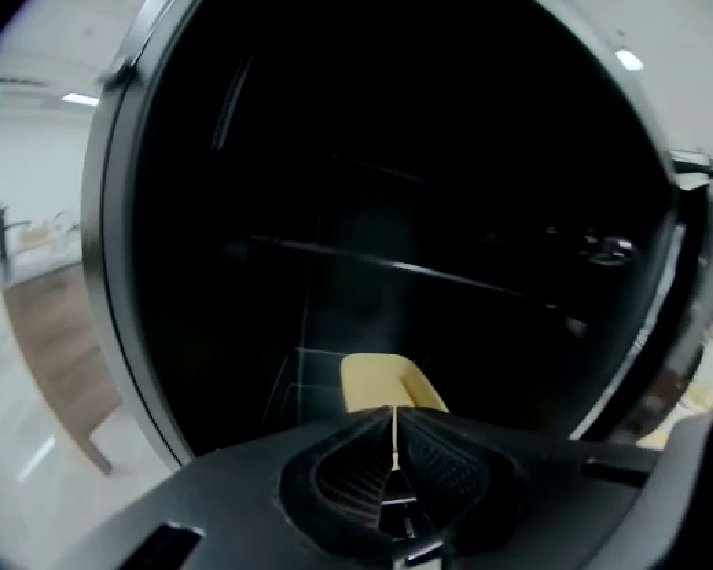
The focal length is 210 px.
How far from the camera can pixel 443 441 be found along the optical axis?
6.5cm

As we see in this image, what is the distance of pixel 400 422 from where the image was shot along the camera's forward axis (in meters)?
0.09

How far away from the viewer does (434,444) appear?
67 millimetres

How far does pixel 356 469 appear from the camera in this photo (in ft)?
0.23

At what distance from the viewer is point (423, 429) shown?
0.07 m

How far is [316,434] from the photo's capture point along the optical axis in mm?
71

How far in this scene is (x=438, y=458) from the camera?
64 millimetres
